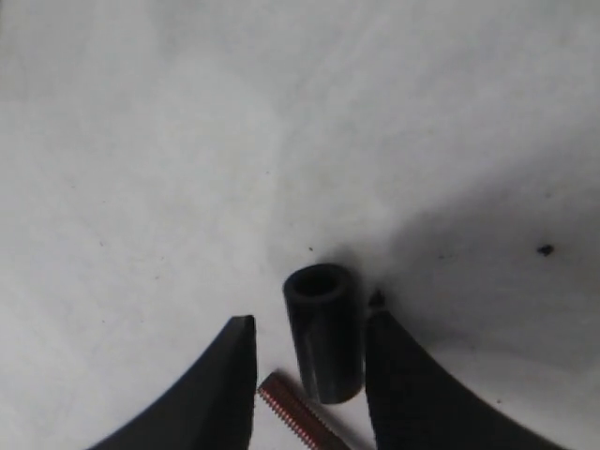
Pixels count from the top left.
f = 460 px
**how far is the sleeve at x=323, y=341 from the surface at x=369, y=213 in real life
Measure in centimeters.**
3.3

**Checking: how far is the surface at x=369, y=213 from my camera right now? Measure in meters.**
0.113

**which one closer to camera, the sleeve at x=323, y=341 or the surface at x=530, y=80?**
surface at x=530, y=80

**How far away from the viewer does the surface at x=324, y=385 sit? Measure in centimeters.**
11.8

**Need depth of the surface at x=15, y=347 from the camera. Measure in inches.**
12.2

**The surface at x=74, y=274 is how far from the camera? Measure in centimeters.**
21.8

